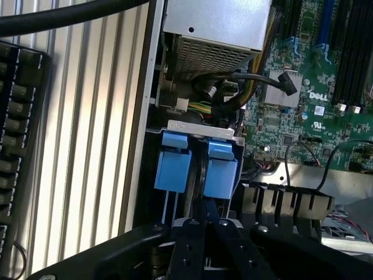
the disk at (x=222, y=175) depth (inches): 6
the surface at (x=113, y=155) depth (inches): 12
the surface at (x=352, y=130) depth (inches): 12
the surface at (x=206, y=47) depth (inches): 6
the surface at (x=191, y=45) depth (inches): 6
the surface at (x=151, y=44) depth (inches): 5
